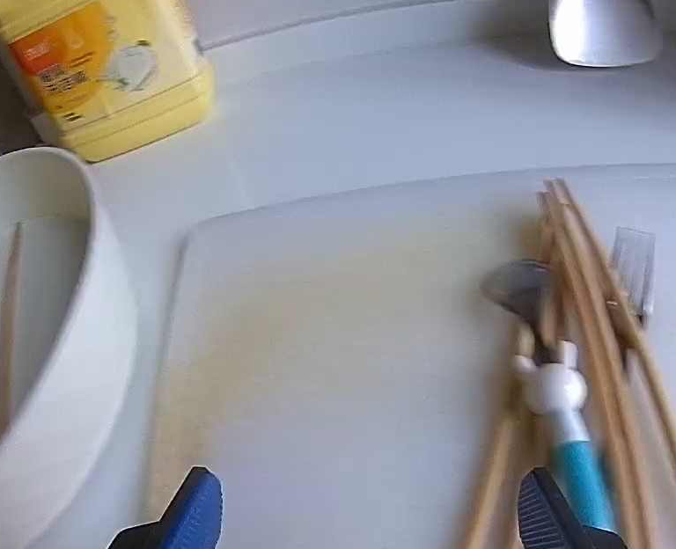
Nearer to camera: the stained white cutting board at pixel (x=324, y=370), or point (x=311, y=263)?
The stained white cutting board at pixel (x=324, y=370)

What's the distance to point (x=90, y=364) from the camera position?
22.5 centimetres

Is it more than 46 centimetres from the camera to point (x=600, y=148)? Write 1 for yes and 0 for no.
0

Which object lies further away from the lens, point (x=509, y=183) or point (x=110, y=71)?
Point (x=110, y=71)

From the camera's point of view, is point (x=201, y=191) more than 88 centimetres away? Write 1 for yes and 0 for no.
0

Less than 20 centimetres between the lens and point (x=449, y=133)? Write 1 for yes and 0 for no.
0

